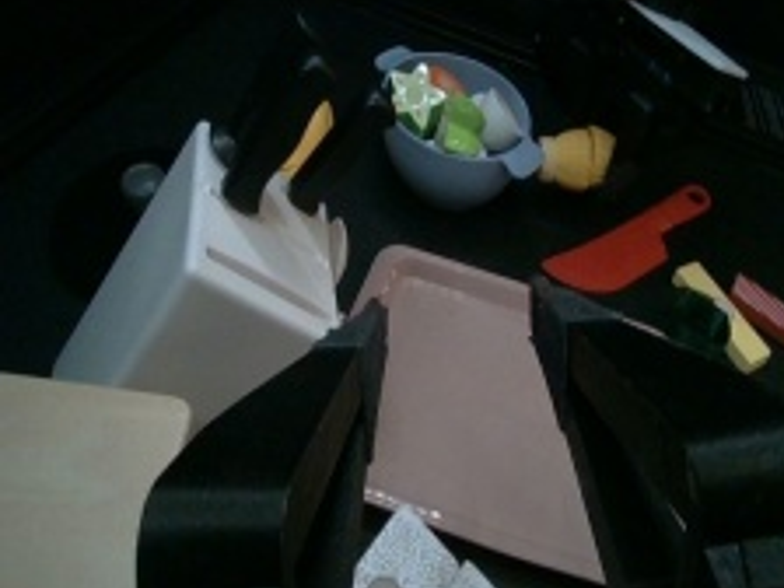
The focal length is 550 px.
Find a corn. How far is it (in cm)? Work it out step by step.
Pixel: (582, 148)
Opposite edges: (544, 159), (610, 159)
Apparent size = 610 − 544 = 66 px
Physical size ≈ 5.5 cm
Depth = focal length × physical size ÷ apparent size = 550 × 5.5 ÷ 66 = 45.8 cm
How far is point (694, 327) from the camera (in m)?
0.419
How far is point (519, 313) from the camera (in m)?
0.422
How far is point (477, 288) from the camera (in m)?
0.426
